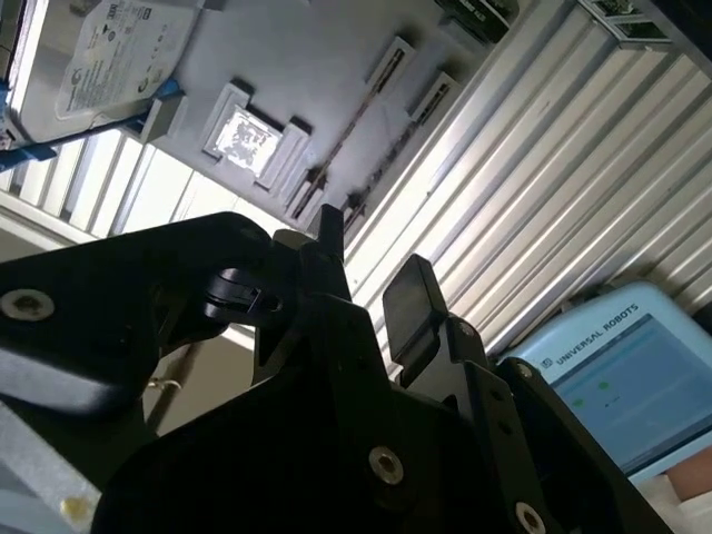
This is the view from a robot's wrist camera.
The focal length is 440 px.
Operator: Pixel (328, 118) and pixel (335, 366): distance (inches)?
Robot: Roughly 10 inches.
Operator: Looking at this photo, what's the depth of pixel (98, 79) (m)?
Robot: 0.21 metres.
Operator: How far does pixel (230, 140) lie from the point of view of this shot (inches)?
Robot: The camera is 12 inches from pixel (230, 140).
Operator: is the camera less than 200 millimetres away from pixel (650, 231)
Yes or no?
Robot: No
